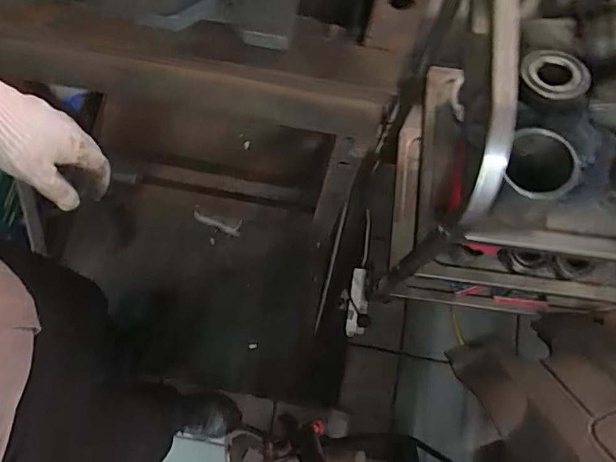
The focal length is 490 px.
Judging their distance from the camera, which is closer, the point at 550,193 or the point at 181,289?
the point at 550,193

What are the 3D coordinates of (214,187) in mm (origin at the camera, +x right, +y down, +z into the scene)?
(-253, -118, 1326)

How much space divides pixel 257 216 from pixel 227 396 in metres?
0.48

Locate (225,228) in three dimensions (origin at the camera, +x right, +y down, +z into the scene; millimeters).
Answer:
(-228, -6, 1351)

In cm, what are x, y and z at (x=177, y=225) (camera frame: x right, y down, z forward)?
(-35.9, -1.6, 134.2)

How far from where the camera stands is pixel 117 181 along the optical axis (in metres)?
1.30

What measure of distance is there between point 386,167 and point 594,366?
2.226 feet

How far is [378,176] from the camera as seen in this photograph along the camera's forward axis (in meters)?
1.40

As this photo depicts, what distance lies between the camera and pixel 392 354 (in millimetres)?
1388

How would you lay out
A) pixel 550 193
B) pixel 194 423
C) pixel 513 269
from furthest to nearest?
1. pixel 194 423
2. pixel 513 269
3. pixel 550 193

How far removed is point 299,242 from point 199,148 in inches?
16.31

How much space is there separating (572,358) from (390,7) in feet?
2.99

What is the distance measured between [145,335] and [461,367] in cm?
80.0

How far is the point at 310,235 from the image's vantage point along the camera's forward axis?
1333 millimetres

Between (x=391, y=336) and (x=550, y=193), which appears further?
(x=391, y=336)

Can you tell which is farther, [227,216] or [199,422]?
[227,216]

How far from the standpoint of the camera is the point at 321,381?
4.208 ft

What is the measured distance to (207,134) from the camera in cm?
144.1

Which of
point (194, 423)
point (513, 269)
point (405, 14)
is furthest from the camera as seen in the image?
point (194, 423)

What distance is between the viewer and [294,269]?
52.96 inches

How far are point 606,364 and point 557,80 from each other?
2.251 feet

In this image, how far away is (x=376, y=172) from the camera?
1395 mm

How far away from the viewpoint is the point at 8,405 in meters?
0.37
